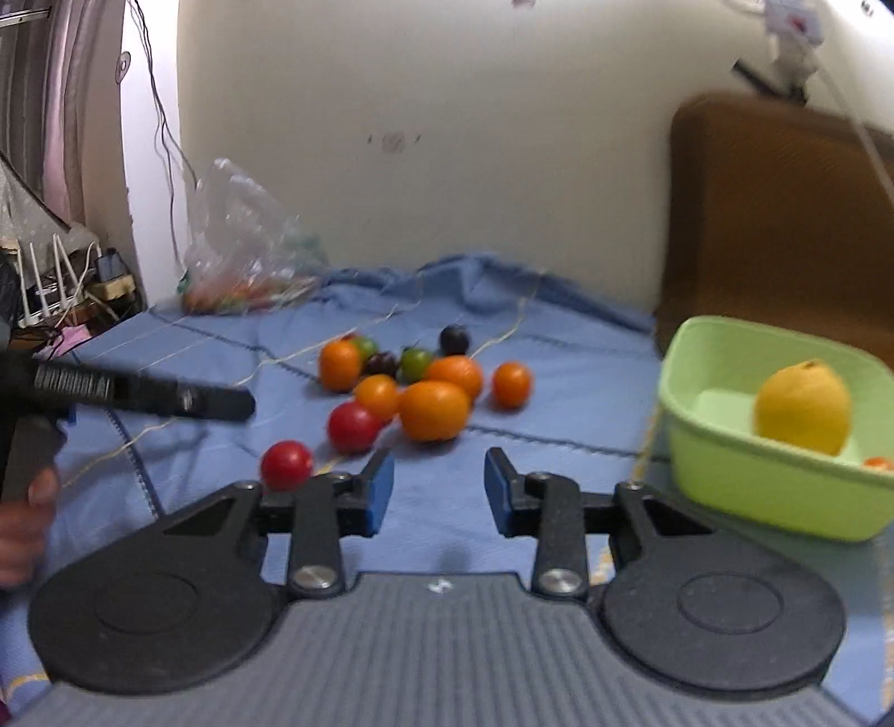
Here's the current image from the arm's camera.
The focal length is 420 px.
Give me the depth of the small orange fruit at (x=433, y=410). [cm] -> 23.2 cm
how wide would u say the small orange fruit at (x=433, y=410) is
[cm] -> 4.1 cm
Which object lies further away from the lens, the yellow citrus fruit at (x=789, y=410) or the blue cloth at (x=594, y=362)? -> the blue cloth
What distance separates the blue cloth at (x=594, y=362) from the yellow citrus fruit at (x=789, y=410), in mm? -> 194 mm
